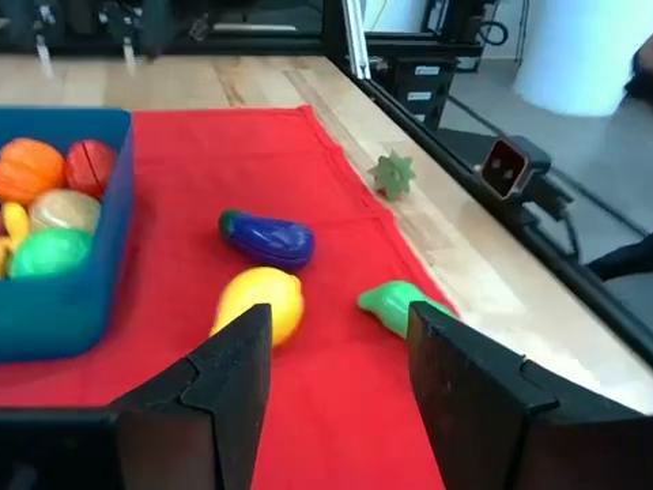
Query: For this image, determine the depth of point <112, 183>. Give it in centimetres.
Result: That's 25 centimetres.
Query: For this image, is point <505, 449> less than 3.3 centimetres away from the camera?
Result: nope
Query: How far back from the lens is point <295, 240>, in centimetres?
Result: Roughly 29 centimetres.
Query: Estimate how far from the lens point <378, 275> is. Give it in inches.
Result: It's about 12 inches away.
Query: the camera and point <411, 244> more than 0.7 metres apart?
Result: nope
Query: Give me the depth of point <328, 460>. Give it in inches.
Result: That's 8 inches.
